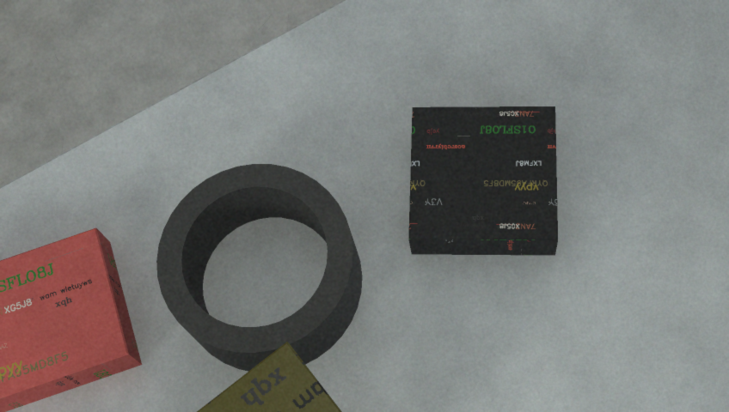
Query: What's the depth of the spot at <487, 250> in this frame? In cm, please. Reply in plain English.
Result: About 62.1 centimetres.
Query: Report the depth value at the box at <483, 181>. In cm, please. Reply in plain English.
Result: The box at <483, 181> sits about 61.6 centimetres away.
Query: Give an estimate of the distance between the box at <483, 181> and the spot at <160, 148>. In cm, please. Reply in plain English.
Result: It comes to 19.2 centimetres.
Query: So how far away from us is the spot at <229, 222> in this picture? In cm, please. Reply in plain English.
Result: It's roughly 63.7 centimetres from the lens.
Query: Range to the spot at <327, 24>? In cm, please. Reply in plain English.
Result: About 69.0 centimetres from the camera.
